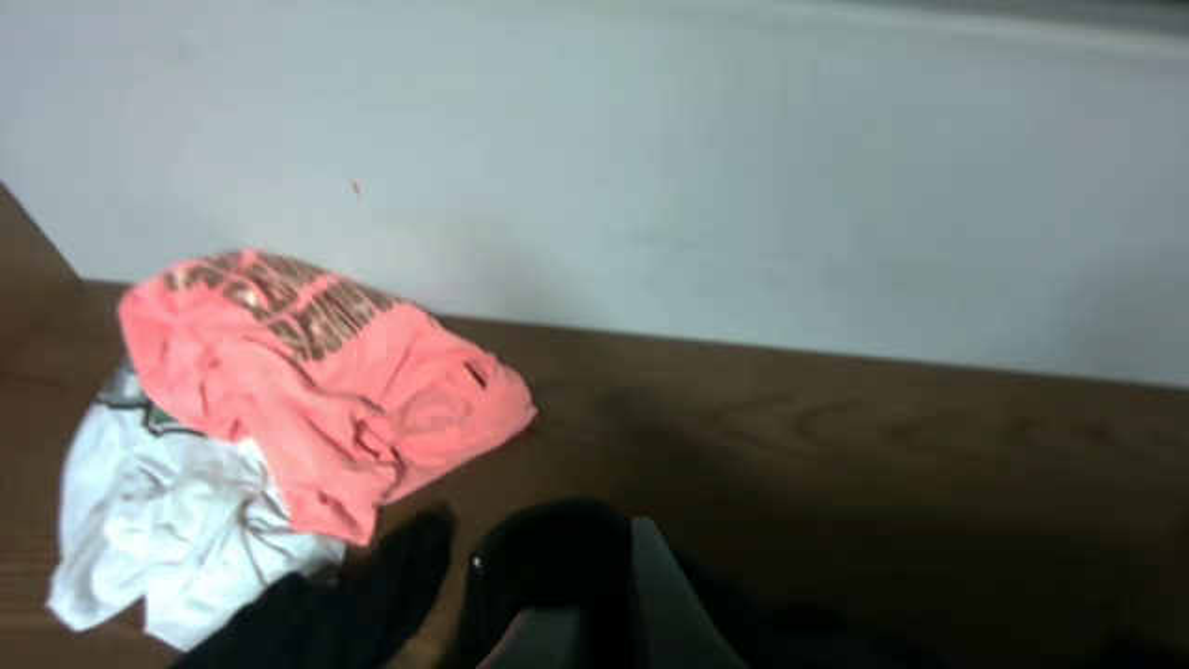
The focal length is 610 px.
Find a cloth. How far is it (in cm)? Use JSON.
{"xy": [175, 537], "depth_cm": 47.5}
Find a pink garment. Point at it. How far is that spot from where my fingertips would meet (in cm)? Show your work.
Where the fingertips would meet: pixel (593, 549), depth: about 9.5 cm
Pink garment: pixel (287, 359), depth: about 57.9 cm
Ahead = object depth - fingertip depth = 57.9 - 9.5 = 48.4 cm
Right of the fingertips: about -30.0 cm
Down from the fingertips: about -1.0 cm
Total distance = sqrt(ahead^2 + right^2 + down^2) = sqrt(48.4^2 + (-30.0)^2 + (-1.0)^2) = 57.0 cm
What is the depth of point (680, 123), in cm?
48.9
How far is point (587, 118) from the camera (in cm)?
49.1
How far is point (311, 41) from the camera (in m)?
0.455
